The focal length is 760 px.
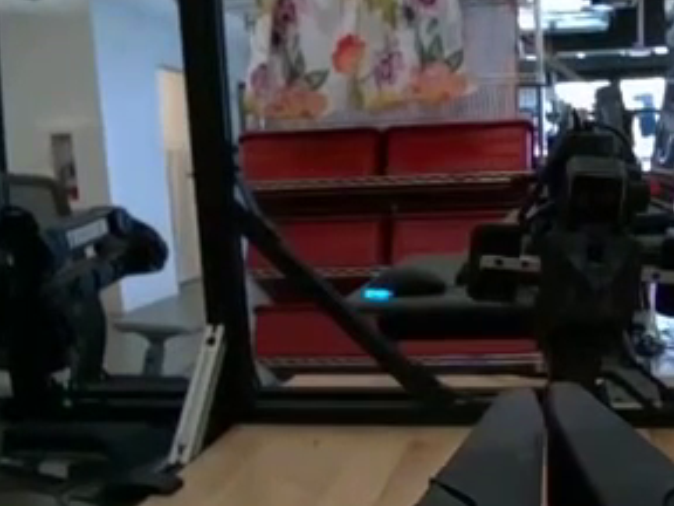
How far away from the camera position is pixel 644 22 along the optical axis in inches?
178.43

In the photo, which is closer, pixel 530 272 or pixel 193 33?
pixel 530 272

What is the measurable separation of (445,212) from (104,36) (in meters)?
3.041

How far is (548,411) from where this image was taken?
0.309 feet

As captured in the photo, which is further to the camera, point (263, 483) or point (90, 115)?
point (90, 115)

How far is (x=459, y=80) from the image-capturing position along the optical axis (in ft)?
8.376

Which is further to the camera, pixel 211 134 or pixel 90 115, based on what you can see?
pixel 90 115

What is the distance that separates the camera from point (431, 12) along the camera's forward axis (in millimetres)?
2561

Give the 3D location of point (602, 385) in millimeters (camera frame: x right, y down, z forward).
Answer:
(266, 132, 726)

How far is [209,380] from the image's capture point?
78.1 cm

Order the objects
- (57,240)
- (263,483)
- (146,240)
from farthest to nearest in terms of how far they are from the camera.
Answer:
(146,240)
(57,240)
(263,483)

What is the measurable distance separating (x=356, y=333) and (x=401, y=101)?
1.929 meters

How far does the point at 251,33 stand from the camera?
2729 mm

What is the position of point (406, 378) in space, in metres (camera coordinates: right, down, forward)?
(0.072, 0.129, 0.773)

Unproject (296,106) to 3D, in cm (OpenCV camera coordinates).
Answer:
(-12.8, -49.9, 269.3)

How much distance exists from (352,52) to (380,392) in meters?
1.985

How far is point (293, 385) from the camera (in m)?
0.895

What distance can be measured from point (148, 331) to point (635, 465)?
2194mm

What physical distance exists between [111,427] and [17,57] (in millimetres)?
4533

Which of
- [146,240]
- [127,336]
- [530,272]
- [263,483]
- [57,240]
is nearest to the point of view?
[530,272]

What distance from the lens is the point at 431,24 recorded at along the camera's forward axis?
2.562 metres

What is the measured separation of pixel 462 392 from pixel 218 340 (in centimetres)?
25.6

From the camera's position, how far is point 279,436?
2.542 feet
